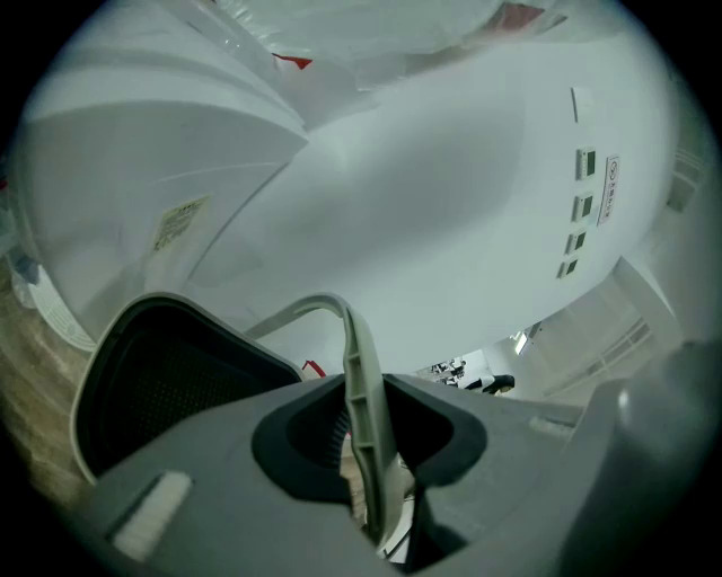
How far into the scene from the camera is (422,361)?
2.452 ft

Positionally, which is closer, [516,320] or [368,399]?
[368,399]

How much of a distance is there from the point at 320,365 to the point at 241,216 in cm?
66.6

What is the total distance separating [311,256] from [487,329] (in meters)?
0.712

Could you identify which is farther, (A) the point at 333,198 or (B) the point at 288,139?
(A) the point at 333,198

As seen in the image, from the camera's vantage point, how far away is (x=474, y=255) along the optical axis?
0.359 metres

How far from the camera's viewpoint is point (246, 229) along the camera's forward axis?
28.8 cm

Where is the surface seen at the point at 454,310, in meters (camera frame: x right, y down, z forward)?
(0.285, 0.067, 0.494)

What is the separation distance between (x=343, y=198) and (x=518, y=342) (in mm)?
5452

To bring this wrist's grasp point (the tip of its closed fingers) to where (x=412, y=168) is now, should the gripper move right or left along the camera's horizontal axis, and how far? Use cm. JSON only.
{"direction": "right", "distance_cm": 7.3}

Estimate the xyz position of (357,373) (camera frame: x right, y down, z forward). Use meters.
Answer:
(-0.004, 0.050, 0.094)

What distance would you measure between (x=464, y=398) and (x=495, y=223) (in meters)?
0.397

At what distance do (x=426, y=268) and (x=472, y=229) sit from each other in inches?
5.22

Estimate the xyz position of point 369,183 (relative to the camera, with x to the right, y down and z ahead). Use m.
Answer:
(0.011, -0.176, 0.254)

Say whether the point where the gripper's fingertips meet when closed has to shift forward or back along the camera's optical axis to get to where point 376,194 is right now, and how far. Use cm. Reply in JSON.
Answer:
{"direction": "forward", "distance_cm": 15.7}

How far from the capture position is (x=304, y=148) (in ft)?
0.680

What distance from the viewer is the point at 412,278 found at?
1.314 feet

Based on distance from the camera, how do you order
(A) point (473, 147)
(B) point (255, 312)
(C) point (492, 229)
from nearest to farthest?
(A) point (473, 147) → (C) point (492, 229) → (B) point (255, 312)

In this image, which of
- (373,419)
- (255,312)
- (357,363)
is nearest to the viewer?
(373,419)

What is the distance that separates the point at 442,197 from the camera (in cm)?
27.2

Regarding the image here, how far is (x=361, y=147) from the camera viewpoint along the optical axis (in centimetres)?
21.5

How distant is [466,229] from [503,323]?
1.749 ft

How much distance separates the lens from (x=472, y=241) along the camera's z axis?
13.18 inches

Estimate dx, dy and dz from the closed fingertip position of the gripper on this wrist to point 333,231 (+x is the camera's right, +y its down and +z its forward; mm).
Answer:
(-64, -163, 199)

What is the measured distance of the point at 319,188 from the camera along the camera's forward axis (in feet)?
0.835

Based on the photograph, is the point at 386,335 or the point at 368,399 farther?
the point at 386,335

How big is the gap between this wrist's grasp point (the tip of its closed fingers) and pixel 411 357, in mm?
679
